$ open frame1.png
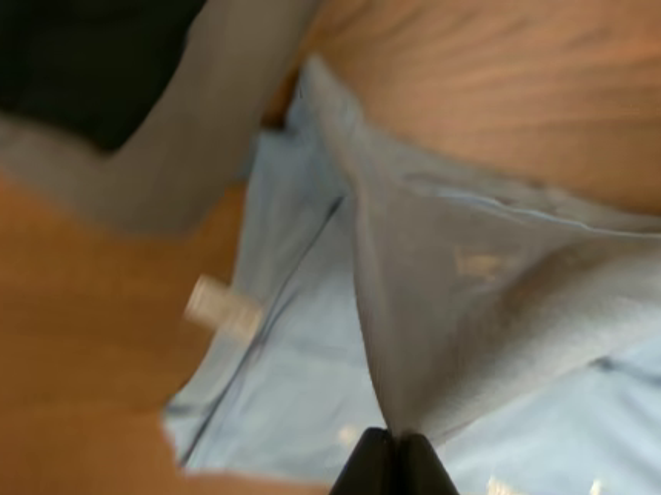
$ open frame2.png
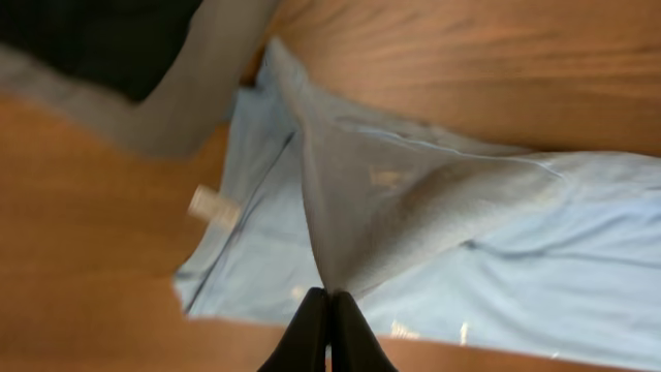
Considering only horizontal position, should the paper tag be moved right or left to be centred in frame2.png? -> right
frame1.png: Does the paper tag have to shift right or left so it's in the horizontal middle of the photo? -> right
